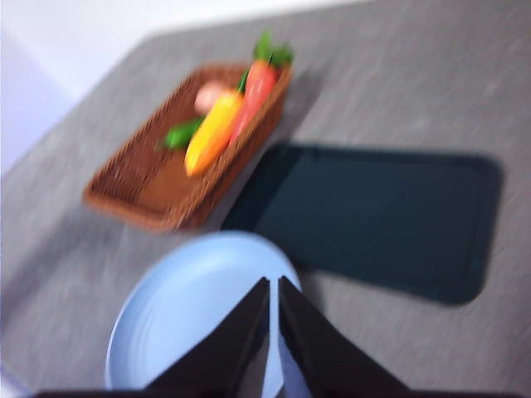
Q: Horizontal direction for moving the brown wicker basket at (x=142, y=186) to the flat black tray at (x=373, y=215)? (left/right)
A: Right
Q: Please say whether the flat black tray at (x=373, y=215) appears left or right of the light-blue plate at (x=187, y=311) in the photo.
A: Right
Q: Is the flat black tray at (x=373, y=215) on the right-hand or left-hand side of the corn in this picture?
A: Right
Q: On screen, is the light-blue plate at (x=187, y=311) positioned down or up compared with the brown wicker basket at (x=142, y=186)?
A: Down
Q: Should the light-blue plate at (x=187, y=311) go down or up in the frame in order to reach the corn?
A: Up
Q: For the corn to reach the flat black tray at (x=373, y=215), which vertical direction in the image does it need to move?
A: Down
